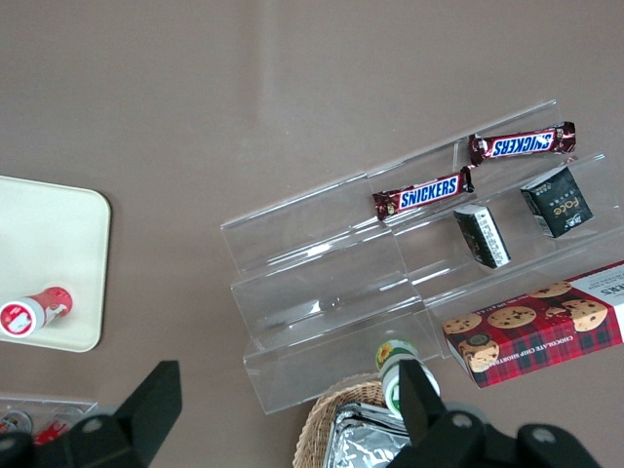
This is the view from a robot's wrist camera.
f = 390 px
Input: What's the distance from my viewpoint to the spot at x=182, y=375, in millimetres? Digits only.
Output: 623
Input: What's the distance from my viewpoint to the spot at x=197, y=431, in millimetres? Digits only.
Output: 615
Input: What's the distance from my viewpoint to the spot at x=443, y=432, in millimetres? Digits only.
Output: 96
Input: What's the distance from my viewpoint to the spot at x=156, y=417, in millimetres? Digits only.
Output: 121
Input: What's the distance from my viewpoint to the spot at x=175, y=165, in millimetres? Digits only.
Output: 565
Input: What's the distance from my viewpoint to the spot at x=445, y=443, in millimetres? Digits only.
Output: 92
